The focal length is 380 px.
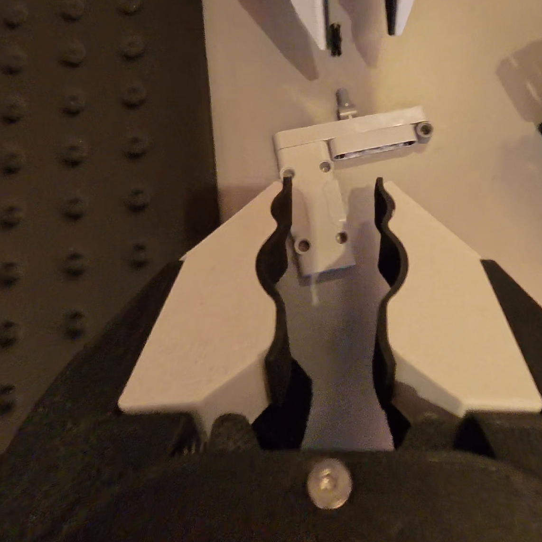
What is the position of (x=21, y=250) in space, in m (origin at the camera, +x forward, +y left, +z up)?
(0.160, 0.089, 0.010)

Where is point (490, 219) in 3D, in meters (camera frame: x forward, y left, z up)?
(0.156, -0.099, 0.024)

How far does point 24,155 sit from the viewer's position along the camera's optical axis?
16.3 cm

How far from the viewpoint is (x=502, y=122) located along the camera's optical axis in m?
0.157

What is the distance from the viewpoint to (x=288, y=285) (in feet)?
0.545

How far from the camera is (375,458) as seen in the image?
2.13 inches

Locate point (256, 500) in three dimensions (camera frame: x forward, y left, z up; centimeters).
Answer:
(5.3, 0.1, -2.8)

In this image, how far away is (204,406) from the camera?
6.9cm

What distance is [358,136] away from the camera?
0.159 meters

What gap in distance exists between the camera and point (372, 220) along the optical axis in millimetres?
163

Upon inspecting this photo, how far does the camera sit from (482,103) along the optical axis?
0.521ft

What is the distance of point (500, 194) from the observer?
15.5cm
